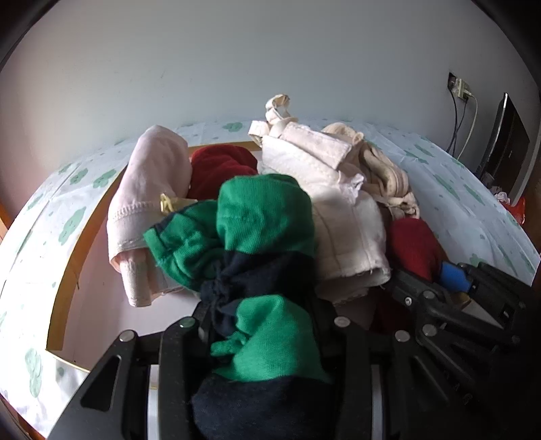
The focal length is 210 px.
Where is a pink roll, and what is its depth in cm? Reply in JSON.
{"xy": [148, 196], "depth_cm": 10.4}
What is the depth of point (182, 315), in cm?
12.2
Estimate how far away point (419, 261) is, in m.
0.096
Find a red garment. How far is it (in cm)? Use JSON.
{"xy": [219, 166], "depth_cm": 15.2}
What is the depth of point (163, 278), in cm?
9.9
